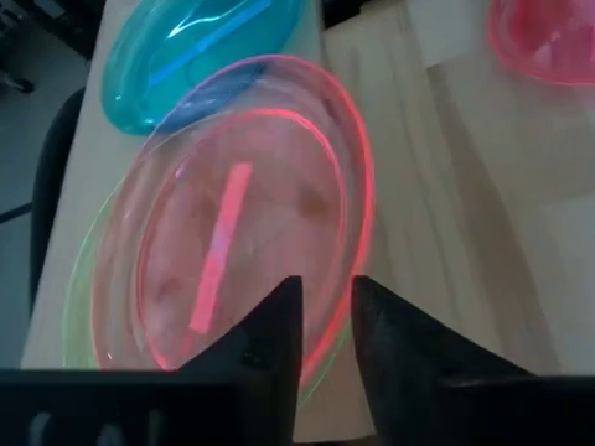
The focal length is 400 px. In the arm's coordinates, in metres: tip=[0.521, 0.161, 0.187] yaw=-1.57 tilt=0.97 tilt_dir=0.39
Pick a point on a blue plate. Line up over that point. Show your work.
Blue plate: at (186, 37)
Going straight down, the gripper lands at: (460, 385)
Error right in the picture ≈ -0.105 m
Error up in the picture ≈ 0.204 m
Picture right, in the arm's axes = (cos(yaw), sin(yaw)) = (cos(-1.57), sin(-1.57)) = (0.001, -1.000)
Picture up, in the arm's axes = (-sin(yaw), cos(yaw)) = (1.000, 0.001)
Move = error right × picture right + error up × picture up = -0.105 × (0.001, -1.000) + 0.204 × (1.000, 0.001) = (0.204, 0.105) m
Target = tip + move = (0.521, 0.161) + (0.204, 0.105) = (0.725, 0.266) m
Length of the move = √(0.204² + 0.105²) = 0.229 m
Lined up before moving (within 0.02 m)? 0.229 ≥ 0.02, so no
